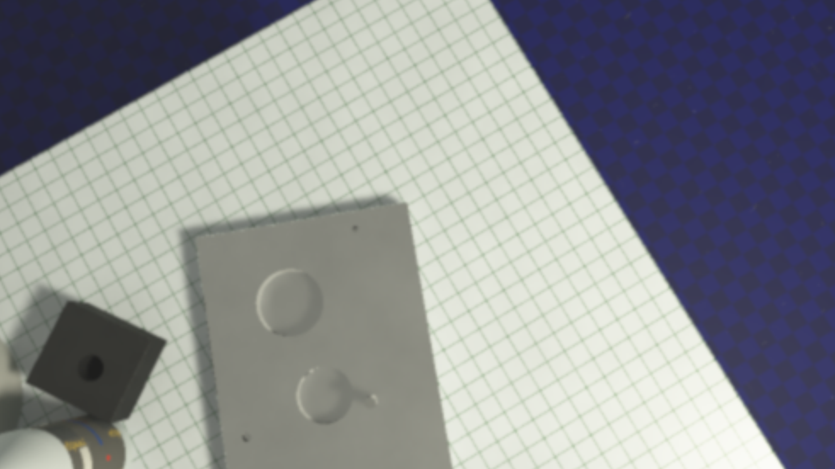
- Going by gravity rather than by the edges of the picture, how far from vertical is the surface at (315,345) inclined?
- about 90°
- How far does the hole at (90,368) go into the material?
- about 0.7 inches
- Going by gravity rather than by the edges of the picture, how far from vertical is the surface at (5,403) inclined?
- about 1°
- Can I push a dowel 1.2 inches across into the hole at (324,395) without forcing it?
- yes
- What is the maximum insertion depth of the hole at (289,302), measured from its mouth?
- about 0.6 inches
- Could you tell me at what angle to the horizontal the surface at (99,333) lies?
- about 0°
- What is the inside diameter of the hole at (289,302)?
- about 2.0 inches
